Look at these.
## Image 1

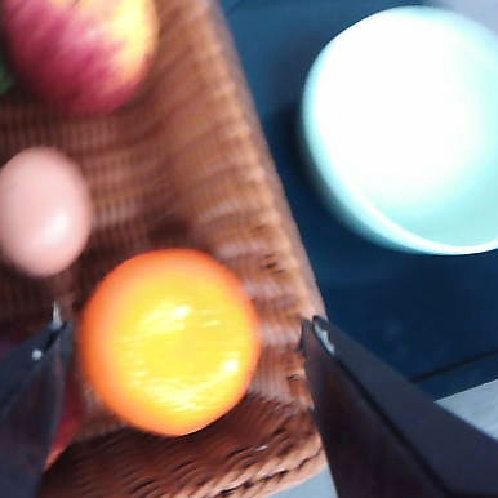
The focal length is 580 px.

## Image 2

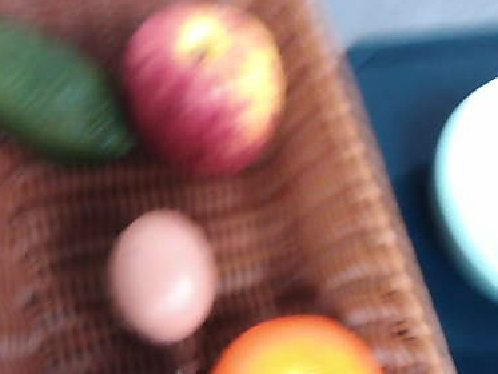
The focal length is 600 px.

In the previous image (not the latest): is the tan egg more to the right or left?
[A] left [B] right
A

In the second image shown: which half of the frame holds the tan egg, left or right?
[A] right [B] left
B

